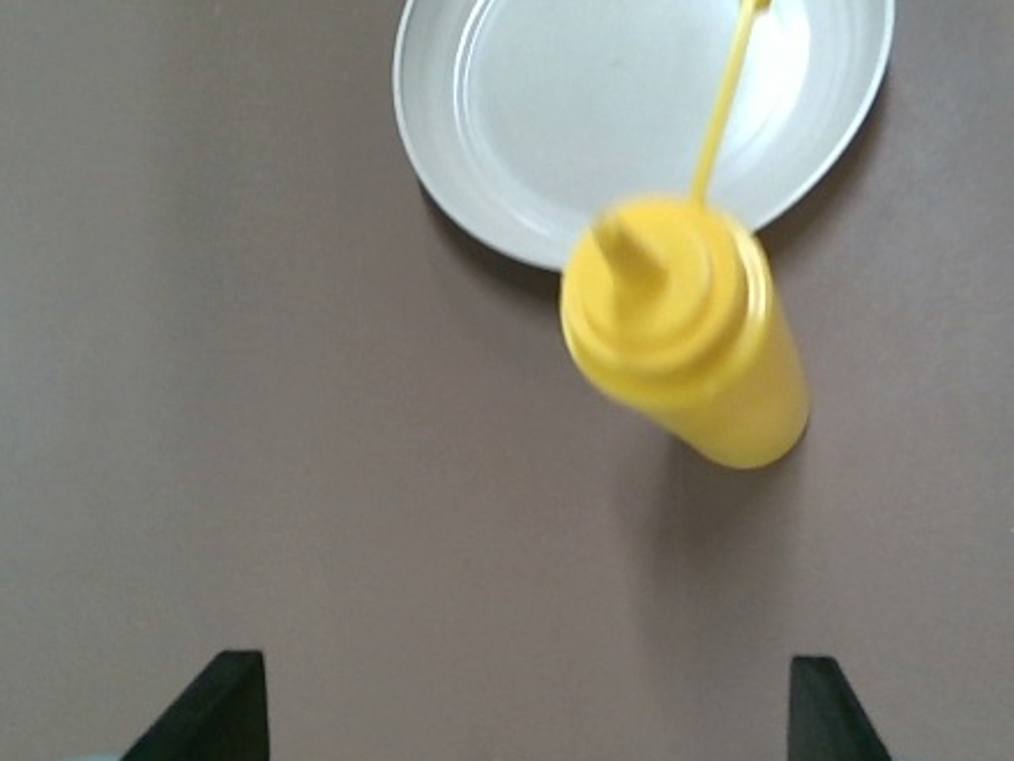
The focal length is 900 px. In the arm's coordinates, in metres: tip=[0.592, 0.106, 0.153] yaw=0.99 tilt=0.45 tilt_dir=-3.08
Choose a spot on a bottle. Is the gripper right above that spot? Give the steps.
Bottle: pixel (685, 333)
Going straight down, the gripper lands at: (687, 623)
Error right in the image: about 0.028 m
Error up in the image: about 0.066 m
Image right, in the arm's axes = (cos(yaw), sin(yaw)) = (cos(0.99), sin(0.99)) = (0.549, 0.836)
Image up, in the arm's axes = (-sin(yaw), cos(yaw)) = (-0.836, 0.549)
Move = error right * image right + error up * image up = 0.028 * (0.549, 0.836) + 0.066 * (-0.836, 0.549) = (-0.040, 0.060) m
Target = tip + move = (0.592, 0.106) + (-0.040, 0.060) = (0.552, 0.166) m
Distance to move = sqrt((-0.040)^2 + 0.060^2) = 0.072 m
Lined up (within 0.02 m)? 0.072 >= 0.02, so no
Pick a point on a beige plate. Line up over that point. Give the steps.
Beige plate: pixel (545, 28)
Going straight down, the gripper lands at: (687, 623)
Error right in the image: about -0.052 m
Error up in the image: about 0.243 m
Image right, in the arm's axes = (cos(yaw), sin(yaw)) = (cos(0.99), sin(0.99)) = (0.549, 0.836)
Image up, in the arm's axes = (-sin(yaw), cos(yaw)) = (-0.836, 0.549)
Move = error right * image right + error up * image up = -0.052 * (0.549, 0.836) + 0.243 * (-0.836, 0.549) = (-0.232, 0.090) m
Target = tip + move = (0.592, 0.106) + (-0.232, 0.090) = (0.360, 0.196) m
Distance to move = sqrt((-0.232)^2 + 0.090^2) = 0.249 m
Lined up to begin with (within 0.02 m)? 0.249 >= 0.02, so no
